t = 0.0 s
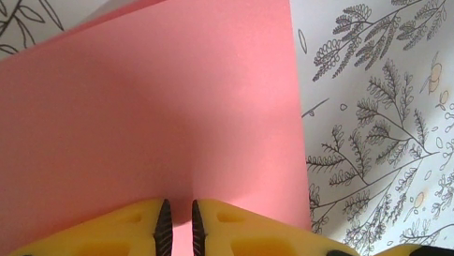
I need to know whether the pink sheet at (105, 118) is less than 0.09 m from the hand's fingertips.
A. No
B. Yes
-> B
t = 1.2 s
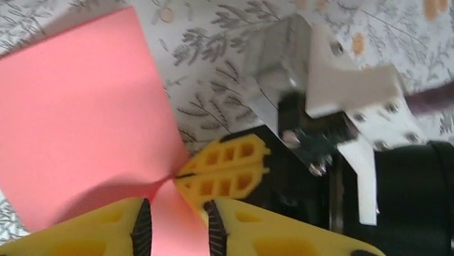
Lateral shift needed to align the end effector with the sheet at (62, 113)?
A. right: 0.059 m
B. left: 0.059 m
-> B
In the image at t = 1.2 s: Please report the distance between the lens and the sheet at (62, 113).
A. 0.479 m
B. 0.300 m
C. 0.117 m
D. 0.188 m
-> D
